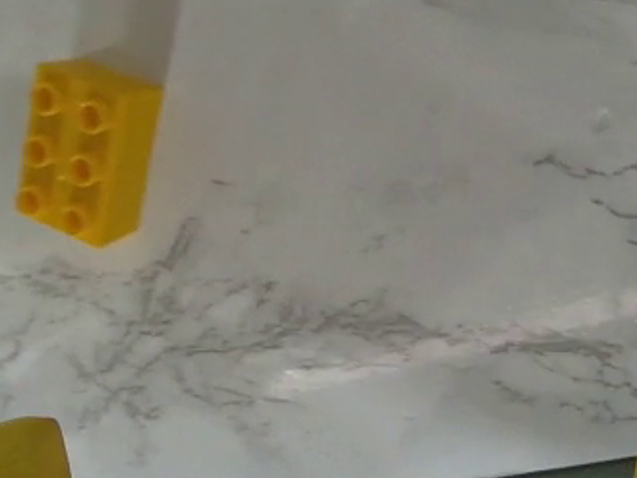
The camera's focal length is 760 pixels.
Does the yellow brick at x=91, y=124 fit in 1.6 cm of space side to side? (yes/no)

No

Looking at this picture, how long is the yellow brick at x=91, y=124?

5 cm

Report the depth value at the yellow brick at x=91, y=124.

21 cm

